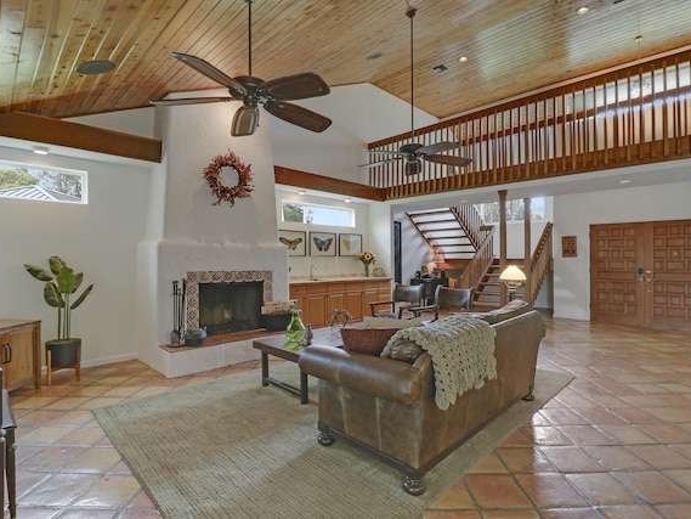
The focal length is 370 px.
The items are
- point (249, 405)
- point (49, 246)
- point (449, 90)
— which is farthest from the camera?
point (449, 90)

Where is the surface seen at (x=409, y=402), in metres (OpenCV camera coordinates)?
(0.34, 0.74, 1.92)

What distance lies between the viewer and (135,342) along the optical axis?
16.3 ft

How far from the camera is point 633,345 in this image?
5.33 meters

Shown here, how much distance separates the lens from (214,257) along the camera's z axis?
480 centimetres

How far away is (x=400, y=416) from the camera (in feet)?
6.81

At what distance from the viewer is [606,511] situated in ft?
6.15

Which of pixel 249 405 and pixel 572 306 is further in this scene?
pixel 572 306

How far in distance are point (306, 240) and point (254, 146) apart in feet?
7.76

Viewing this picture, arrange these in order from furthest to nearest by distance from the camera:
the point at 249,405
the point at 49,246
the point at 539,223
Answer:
the point at 539,223
the point at 49,246
the point at 249,405

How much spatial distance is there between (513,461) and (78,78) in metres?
4.73

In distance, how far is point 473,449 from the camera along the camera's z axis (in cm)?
251

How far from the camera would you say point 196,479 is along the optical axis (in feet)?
7.21

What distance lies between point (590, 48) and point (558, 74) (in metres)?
1.10

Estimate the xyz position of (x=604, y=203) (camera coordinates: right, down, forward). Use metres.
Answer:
(5.13, -1.11, 7.27)

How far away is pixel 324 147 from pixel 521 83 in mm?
4096

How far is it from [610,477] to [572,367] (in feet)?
8.01

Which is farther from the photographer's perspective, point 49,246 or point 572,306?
point 572,306

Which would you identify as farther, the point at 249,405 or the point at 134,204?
the point at 134,204

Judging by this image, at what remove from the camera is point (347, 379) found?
88.2 inches

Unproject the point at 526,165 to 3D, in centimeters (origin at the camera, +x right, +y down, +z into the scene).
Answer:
(287, -148, 583)

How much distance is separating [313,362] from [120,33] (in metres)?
2.87

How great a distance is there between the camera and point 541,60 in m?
6.35
